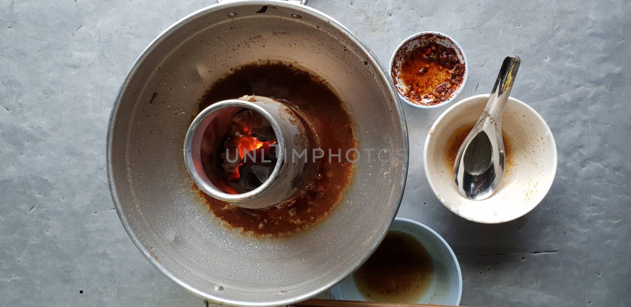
sensor-to-spoon handle at (x=502, y=88) distance = 0.375 metres.
depth to the metal spoon at (x=486, y=141) = 0.399 metres.
physical length of the metal spoon at (x=486, y=141) = 0.135 metres.
estimated 3D distance, the spoon handle at (x=502, y=88) to the small white bowl at (x=516, y=174) = 0.091 metres.
the spoon handle at (x=502, y=88) width estimate = 0.015 metres.
the small white bowl at (x=516, y=174) est. width = 0.116 metres.
the small white bowl at (x=516, y=174) depth estimate = 0.419 metres.
